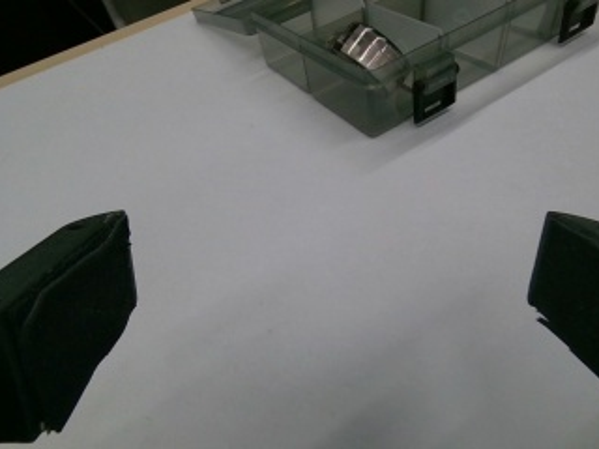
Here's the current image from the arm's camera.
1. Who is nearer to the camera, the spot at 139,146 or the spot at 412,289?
the spot at 412,289
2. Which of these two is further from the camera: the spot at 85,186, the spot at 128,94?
the spot at 128,94
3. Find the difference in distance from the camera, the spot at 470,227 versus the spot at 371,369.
0.033 m
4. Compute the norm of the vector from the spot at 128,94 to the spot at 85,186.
0.105 m
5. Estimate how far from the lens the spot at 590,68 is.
0.233 m
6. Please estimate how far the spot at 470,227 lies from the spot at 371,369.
0.076 m
